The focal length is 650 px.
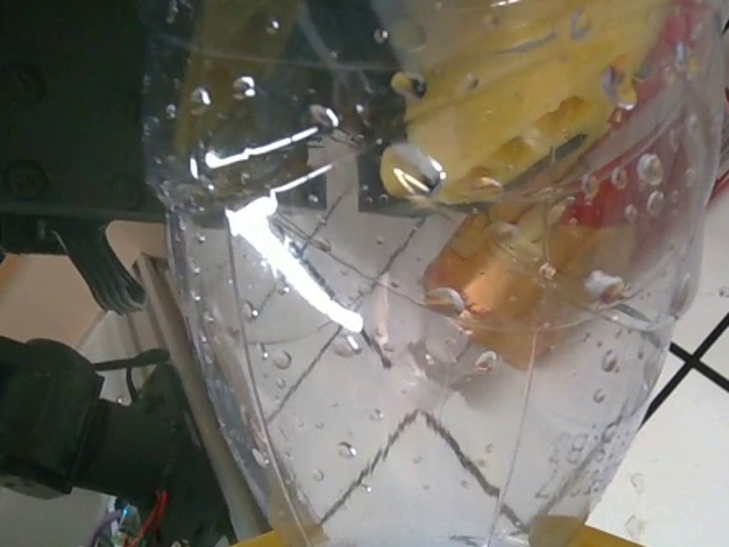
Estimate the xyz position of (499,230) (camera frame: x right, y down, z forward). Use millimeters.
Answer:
(14, -4, 66)

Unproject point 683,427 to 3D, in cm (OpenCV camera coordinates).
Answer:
(12.2, 5.9, 23.5)

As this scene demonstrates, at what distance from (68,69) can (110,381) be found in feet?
1.852

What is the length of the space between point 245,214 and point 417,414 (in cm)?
2.8

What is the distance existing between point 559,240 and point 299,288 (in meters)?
0.028

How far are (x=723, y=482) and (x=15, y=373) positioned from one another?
0.384 m

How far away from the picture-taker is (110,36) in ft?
0.376

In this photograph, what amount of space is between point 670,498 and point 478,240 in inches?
8.23

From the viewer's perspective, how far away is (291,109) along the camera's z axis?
6.9cm

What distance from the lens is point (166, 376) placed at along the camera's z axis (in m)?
0.544

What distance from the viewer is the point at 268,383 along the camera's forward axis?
0.228ft

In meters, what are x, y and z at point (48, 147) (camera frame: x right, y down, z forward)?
(-0.051, -0.020, 0.111)

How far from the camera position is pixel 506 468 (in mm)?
67

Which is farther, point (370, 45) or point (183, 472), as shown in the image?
point (183, 472)

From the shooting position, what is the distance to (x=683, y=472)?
8.97 inches

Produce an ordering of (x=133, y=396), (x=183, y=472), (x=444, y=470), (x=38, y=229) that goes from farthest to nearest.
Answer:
1. (x=133, y=396)
2. (x=183, y=472)
3. (x=38, y=229)
4. (x=444, y=470)

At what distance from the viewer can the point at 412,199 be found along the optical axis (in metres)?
0.066

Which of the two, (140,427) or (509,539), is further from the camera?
(140,427)

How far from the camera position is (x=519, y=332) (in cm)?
6.6

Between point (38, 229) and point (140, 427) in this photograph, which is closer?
point (38, 229)

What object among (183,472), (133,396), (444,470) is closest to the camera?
(444,470)

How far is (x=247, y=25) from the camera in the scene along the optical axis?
71 mm

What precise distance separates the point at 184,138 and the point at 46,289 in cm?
72.3
